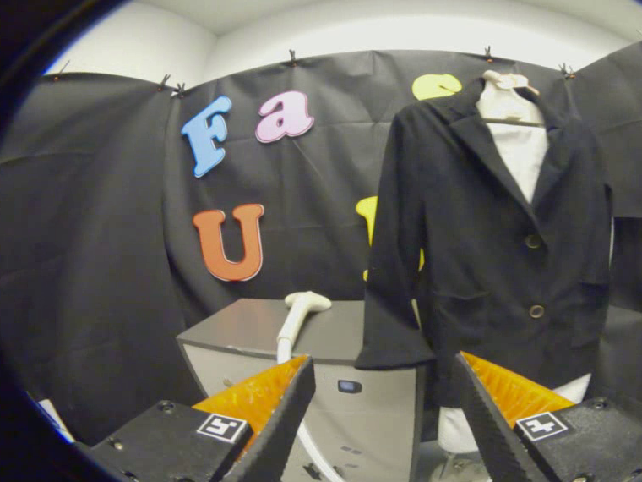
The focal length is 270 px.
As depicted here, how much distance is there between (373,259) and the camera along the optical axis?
1.553 ft

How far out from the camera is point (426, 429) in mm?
420

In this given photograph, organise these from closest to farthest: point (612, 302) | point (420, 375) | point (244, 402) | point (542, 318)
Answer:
1. point (244, 402)
2. point (542, 318)
3. point (420, 375)
4. point (612, 302)

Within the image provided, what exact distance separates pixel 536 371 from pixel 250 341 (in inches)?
20.82

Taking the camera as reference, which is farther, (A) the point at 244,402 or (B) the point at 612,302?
(B) the point at 612,302

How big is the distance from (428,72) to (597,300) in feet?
3.217

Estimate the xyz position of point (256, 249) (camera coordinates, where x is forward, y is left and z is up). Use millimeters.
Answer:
(921, 225, -33)

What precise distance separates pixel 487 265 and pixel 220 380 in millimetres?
577

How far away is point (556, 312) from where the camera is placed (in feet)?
0.973

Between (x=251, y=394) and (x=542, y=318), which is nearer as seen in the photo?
(x=251, y=394)

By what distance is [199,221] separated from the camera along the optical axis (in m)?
0.958

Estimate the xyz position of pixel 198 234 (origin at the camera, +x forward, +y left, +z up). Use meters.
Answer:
(0.978, 0.479, 0.032)

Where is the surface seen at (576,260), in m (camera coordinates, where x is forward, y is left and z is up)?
(0.293, -0.405, -0.033)

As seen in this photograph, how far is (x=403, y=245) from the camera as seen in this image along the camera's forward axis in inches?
16.89

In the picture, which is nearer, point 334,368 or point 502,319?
point 502,319

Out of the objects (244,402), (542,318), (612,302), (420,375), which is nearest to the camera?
(244,402)

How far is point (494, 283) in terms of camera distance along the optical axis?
33.1 centimetres

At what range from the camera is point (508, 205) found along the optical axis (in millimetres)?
326

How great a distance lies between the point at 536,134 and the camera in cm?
32.0

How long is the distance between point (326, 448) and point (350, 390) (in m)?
0.265

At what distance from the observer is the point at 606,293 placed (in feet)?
0.856

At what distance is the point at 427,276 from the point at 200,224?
0.849m

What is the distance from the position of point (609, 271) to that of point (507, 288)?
0.234 metres
